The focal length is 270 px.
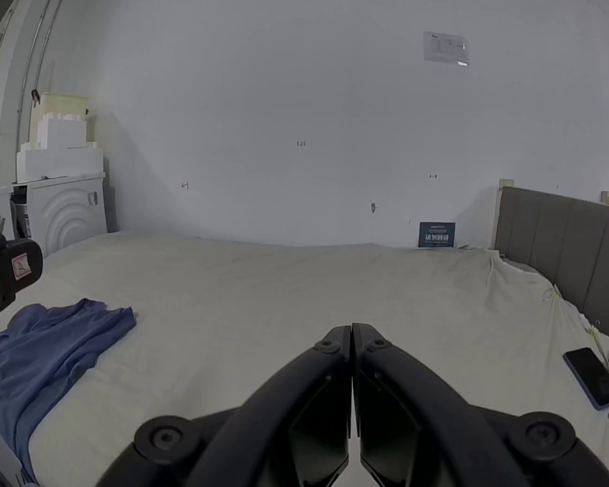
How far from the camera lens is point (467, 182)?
40.68 inches

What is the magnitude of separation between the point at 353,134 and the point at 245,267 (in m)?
0.717

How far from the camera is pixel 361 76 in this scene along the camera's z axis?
3.297ft

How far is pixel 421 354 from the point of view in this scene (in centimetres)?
45.9

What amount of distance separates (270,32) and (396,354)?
1.427 metres

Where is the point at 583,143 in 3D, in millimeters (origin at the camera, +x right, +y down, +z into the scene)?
(1483, -507, 792)

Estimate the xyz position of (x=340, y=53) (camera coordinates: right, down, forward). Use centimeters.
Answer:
(13.1, -86.0, 99.1)

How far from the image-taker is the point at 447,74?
91.1cm

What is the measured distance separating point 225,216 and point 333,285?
76.8 cm

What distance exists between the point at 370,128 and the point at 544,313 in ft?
3.205

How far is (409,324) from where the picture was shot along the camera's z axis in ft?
1.851

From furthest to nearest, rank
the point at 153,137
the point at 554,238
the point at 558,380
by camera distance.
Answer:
the point at 153,137 > the point at 554,238 > the point at 558,380

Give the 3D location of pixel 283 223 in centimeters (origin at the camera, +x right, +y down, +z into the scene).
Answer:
(-9.9, -9.5, 126.8)

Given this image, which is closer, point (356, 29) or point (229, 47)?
point (356, 29)

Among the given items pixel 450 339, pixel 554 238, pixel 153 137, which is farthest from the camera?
pixel 153 137

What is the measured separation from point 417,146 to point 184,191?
1201 millimetres

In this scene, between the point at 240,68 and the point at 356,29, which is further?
the point at 240,68

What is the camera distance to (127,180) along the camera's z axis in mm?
1424

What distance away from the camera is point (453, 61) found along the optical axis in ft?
2.903

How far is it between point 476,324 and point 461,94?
1018 mm

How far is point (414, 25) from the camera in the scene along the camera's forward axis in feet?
2.853

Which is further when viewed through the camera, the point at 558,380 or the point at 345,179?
the point at 345,179

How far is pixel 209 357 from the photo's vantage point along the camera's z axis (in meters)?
0.487
